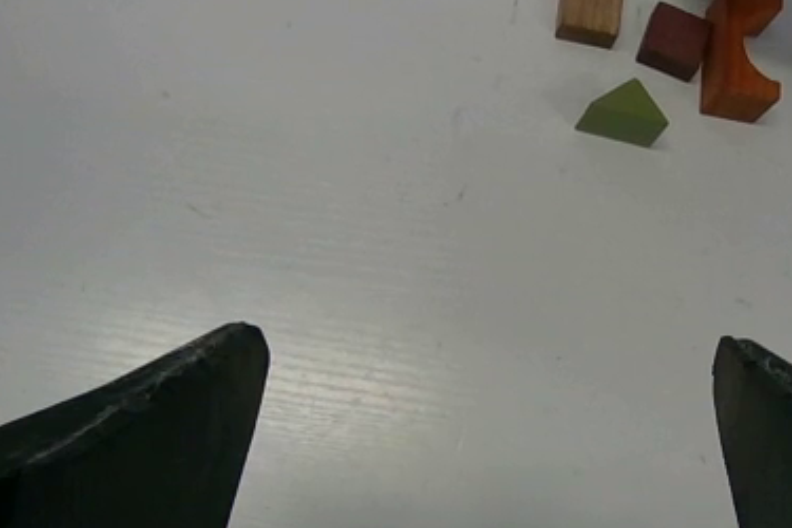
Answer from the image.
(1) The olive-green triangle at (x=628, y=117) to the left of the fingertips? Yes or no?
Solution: No.
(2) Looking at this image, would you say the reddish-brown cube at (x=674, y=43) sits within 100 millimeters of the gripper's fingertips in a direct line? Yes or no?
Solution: No.
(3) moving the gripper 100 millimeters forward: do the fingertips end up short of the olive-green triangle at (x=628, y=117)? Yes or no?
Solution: Yes.
